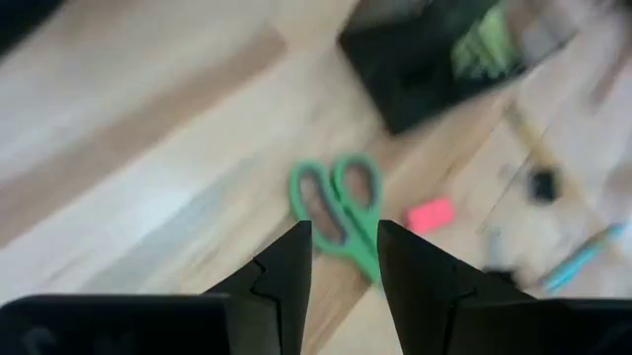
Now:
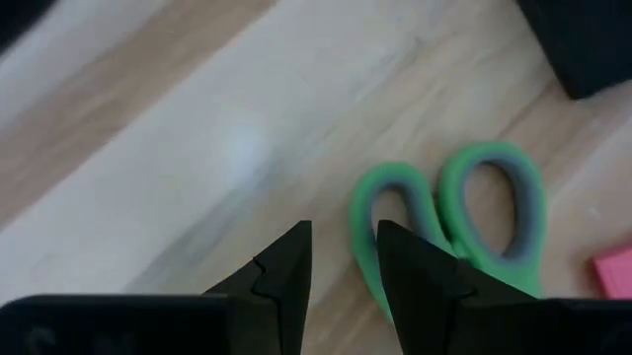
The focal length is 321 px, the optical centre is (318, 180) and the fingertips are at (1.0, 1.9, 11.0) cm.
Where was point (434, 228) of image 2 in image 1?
[332, 195]
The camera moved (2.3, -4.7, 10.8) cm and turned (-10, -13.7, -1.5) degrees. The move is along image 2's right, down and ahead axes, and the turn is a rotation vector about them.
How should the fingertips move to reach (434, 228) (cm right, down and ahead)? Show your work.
In image 1: (332, 195)
Lens distortion: small
With the camera's turn undone = (332, 195) rotated by (10, 13.7, 1.5) degrees = (412, 139)
Disparity in y = 139 - 228 = -89 px
Pixels from centre = 139 - 180 = -41 px
Depth = (focal length × move down - pixels from centre × move ahead) / disparity = (321 × (-4.7) - (-41) × 10.8) / (-89) = (-1508.7 - (-442.8)) / (-89) = -1065.9 / (-89) = 12.0 cm
Right of the camera = (x - centre x) × depth / focal length = (434 - 318) × 12.0 / 321 = 4.3 cm
Down from the camera = (y - centre y) × depth / focal length = (228 - 180) × 12.0 / 321 = 1.8 cm
From the fingertips = (right, down, depth) - fingertips = (4.3, 1.8, 12.0) - (1.0, 1.9, 11.0) = (3.3, -0.1, 1.0) cm
If I closed now, would that point be between the fingertips? maybe
